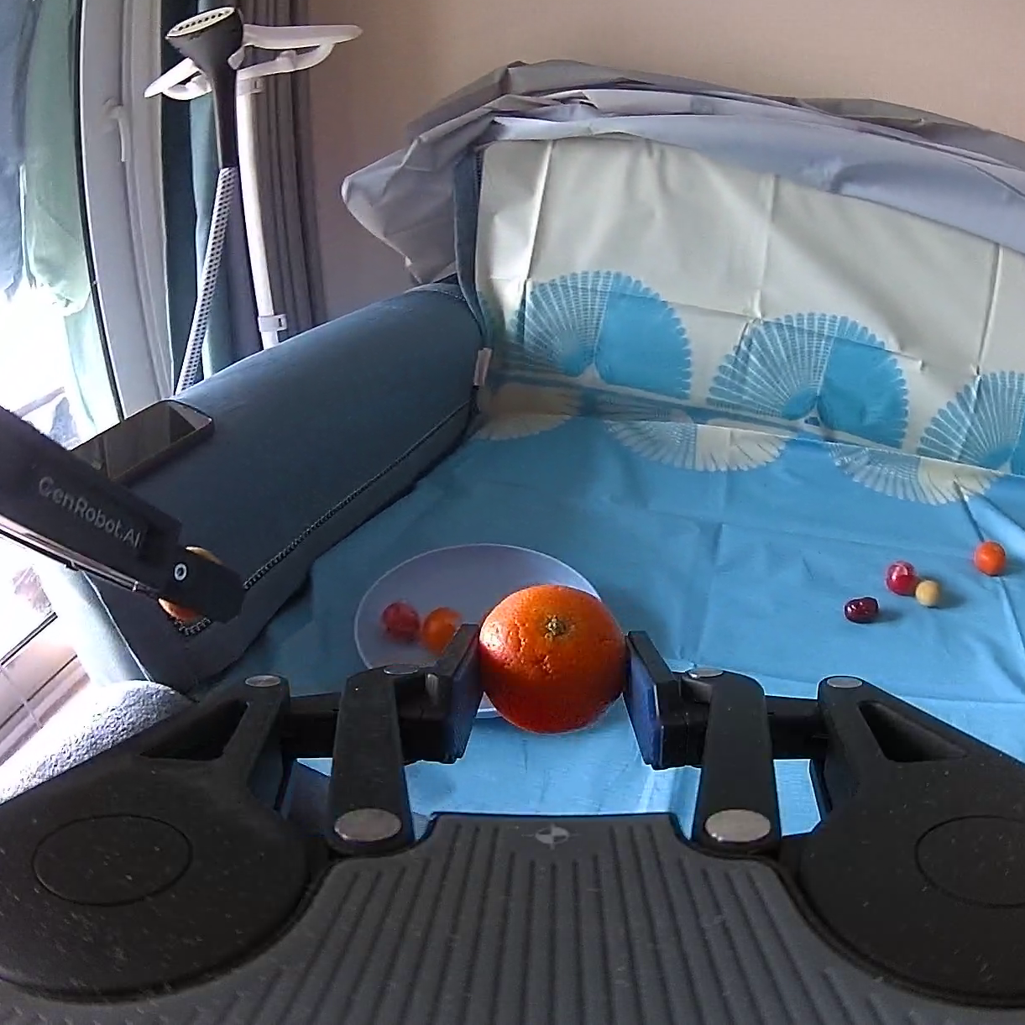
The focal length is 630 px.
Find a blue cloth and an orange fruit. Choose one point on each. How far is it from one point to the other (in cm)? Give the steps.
Blue cloth: at (717, 594), depth ≈ 55.2 cm
Orange fruit: at (553, 647), depth ≈ 12.4 cm
Gap across the image ≈ 15.7 cm
Depth gap = 55.2 - 12.4 = 42.8 cm
Total distance = √(gap across the image² + depth gap²) = √(15.7² + 42.8²) = 45.6 cm
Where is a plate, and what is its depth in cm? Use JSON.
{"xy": [469, 579], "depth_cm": 54.8}
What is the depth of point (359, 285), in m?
1.164
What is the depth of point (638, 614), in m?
0.534
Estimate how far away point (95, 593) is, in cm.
34.5
